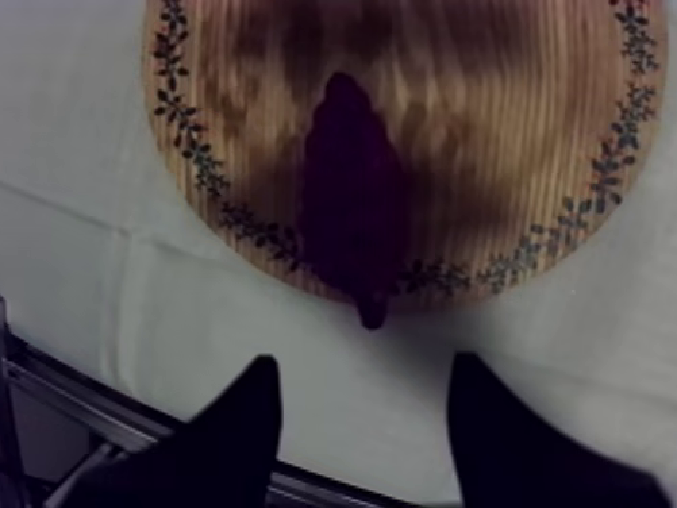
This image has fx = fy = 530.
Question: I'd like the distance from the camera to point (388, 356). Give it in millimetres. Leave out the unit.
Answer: 320

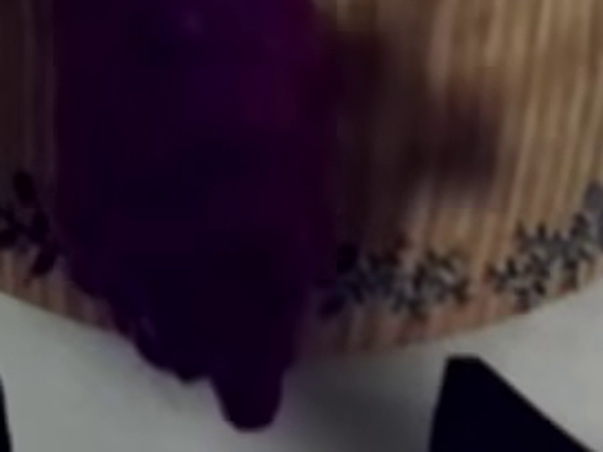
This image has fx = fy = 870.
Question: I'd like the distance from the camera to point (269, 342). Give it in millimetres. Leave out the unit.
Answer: 163

